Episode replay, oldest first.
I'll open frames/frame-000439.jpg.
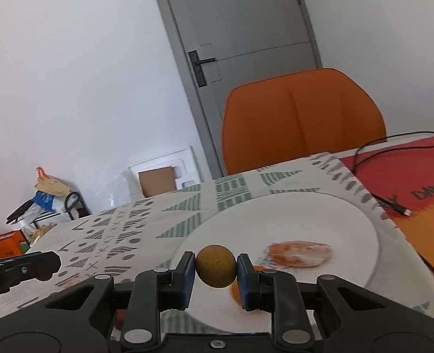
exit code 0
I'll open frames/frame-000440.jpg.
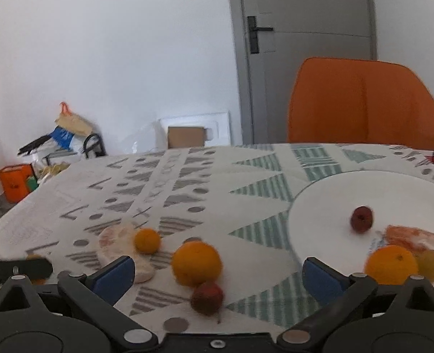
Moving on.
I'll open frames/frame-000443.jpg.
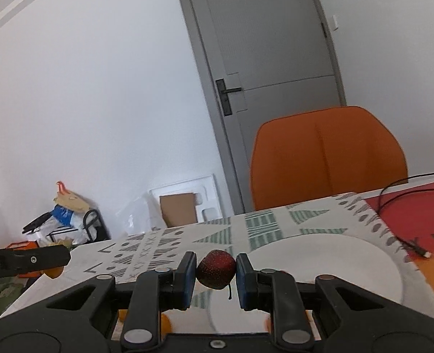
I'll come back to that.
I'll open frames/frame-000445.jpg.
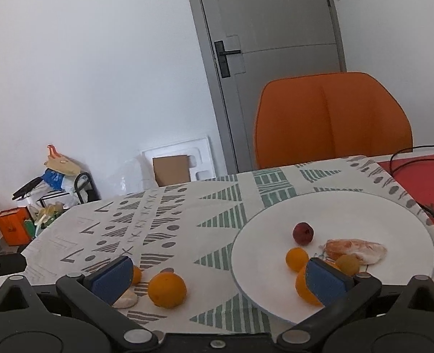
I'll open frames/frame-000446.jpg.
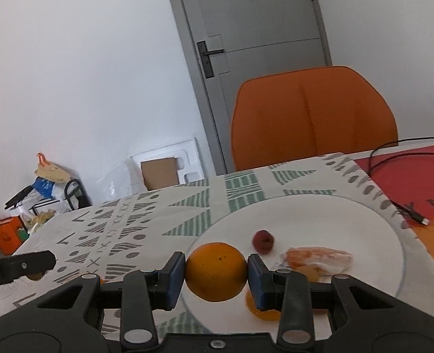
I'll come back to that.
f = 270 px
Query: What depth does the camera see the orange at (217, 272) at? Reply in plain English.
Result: It's 0.115 m away.
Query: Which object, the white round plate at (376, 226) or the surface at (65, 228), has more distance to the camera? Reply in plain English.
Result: Looks like the surface at (65, 228).
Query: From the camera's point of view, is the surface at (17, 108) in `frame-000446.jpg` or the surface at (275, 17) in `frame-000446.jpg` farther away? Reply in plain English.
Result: The farther one is the surface at (17, 108) in `frame-000446.jpg`.
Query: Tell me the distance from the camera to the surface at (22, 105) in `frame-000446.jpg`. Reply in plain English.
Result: It's roughly 1.608 m from the lens.
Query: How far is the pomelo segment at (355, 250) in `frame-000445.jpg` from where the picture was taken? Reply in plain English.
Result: Roughly 0.234 m from the viewpoint.
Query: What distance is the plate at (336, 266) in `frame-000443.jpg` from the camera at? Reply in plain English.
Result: About 0.287 m from the camera.
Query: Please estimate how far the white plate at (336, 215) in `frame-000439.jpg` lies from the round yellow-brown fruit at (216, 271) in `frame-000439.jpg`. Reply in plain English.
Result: Somewhere around 0.198 m.
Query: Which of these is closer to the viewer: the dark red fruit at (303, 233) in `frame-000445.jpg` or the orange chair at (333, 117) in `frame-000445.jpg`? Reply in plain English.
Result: That's the dark red fruit.
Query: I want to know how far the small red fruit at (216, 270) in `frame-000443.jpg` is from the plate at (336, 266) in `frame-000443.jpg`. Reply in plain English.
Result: I get 0.233 m.
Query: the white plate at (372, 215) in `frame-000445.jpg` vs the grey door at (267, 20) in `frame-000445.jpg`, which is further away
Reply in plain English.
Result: It's the grey door.
